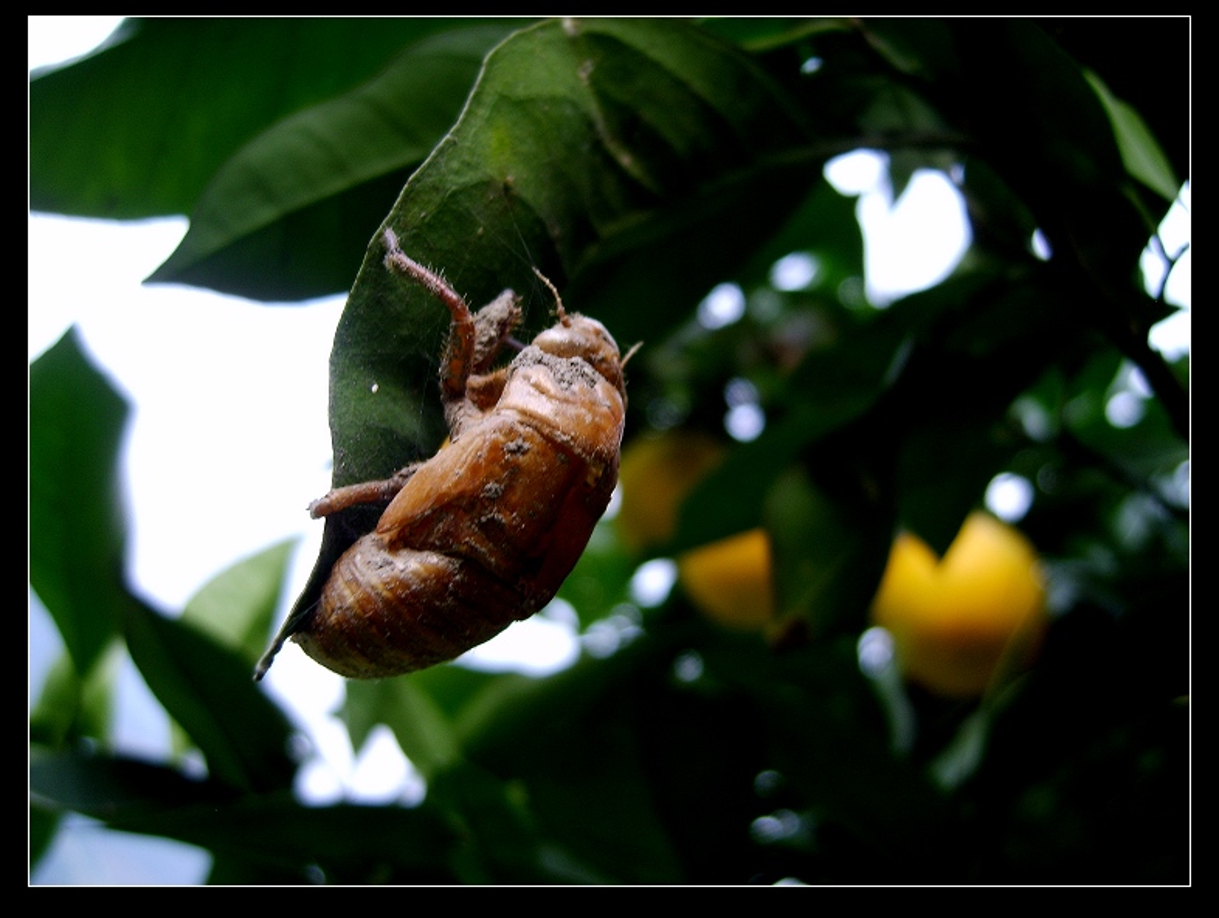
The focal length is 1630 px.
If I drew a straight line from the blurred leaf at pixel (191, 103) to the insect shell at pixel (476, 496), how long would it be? 0.059 m.
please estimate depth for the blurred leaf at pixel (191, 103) 0.154 m.
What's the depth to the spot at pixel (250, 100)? 0.156 m.
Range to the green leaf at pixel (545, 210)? 0.121 m.
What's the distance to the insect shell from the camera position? 0.118 m.
